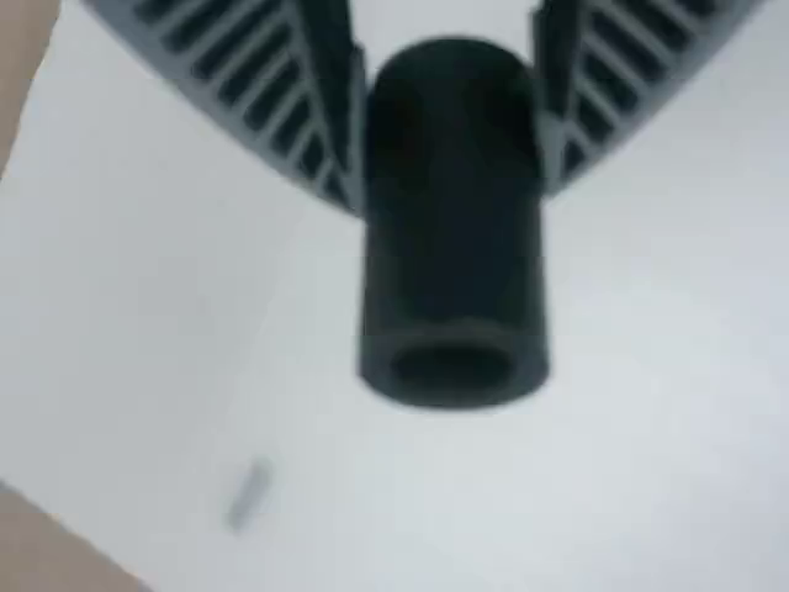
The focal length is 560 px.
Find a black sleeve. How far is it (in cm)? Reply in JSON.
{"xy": [454, 247], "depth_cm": 10.1}
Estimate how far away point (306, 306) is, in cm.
33.4
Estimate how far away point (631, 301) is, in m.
0.359
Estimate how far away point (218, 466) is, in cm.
30.3
